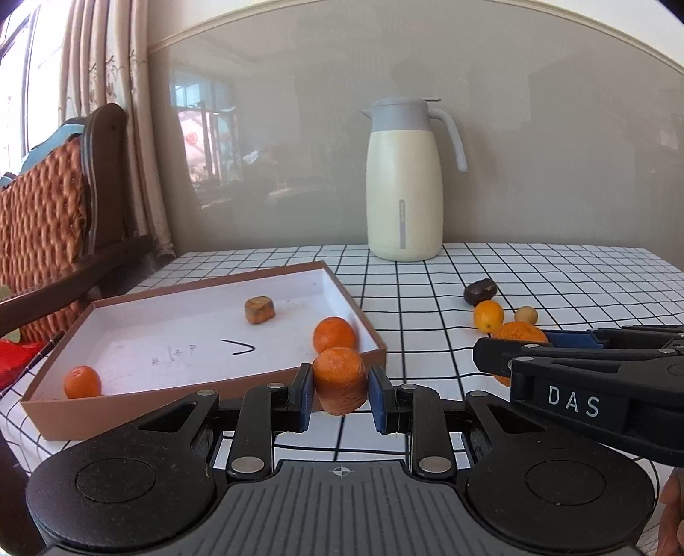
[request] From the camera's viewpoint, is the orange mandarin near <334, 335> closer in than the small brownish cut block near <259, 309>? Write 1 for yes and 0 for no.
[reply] 1
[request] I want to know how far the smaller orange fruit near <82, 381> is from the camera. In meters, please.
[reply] 0.210 meters
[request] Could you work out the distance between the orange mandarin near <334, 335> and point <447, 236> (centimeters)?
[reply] 42.9 centimeters
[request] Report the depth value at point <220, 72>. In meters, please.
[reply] 0.526 meters
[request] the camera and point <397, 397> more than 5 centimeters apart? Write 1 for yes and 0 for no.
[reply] 1
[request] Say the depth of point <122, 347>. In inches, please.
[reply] 12.3 inches
